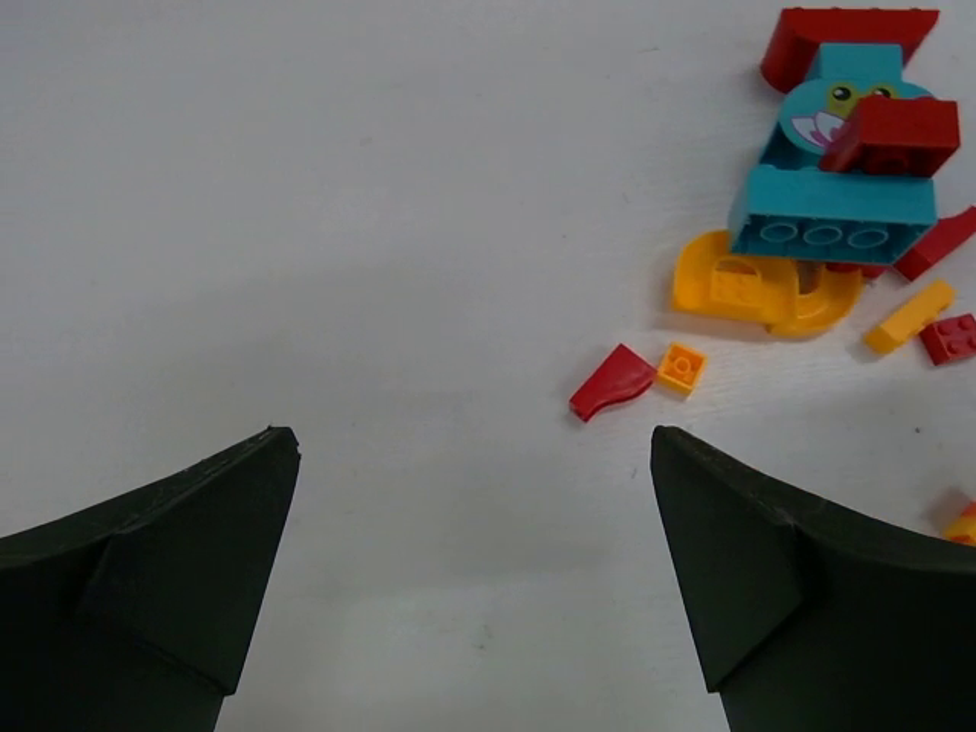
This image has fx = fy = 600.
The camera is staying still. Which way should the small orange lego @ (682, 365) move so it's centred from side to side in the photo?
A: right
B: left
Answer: B
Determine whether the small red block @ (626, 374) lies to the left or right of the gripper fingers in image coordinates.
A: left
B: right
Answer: B
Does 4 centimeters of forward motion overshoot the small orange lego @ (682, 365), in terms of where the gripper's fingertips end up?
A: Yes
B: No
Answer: B
